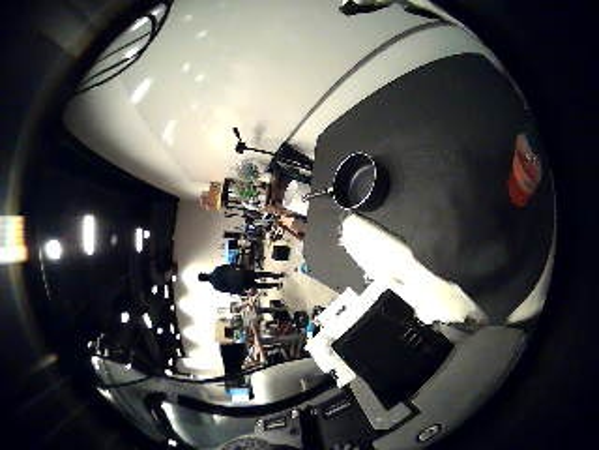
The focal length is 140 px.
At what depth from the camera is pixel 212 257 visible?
5.797 metres

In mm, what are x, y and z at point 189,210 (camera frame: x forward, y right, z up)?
(5511, -4716, 509)

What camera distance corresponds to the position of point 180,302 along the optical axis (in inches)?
196.34

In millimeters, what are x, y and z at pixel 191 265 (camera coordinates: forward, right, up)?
(5426, -4661, -1937)

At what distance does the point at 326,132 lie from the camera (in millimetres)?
800

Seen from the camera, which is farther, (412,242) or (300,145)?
(300,145)

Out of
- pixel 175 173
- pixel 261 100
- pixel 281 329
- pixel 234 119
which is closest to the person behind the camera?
pixel 261 100

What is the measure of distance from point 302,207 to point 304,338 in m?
2.326

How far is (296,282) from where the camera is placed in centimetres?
271.3

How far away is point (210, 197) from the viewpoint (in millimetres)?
2333

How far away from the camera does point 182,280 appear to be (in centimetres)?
517.2

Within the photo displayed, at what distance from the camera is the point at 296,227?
208.9cm

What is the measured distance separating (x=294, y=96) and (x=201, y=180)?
2.718m

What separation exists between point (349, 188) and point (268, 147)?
3.125 feet

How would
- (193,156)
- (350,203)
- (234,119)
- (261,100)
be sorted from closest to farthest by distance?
1. (350,203)
2. (261,100)
3. (234,119)
4. (193,156)

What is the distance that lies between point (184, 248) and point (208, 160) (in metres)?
5.755

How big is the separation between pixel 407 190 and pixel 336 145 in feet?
1.594

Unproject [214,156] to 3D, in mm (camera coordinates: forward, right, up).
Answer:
(1459, -956, 776)

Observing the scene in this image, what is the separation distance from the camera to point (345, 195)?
54.5cm

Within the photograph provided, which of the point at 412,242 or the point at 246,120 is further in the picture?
the point at 246,120

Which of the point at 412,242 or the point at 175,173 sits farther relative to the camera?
the point at 175,173

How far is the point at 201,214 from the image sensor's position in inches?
224.27

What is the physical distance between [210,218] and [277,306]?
15.818 feet
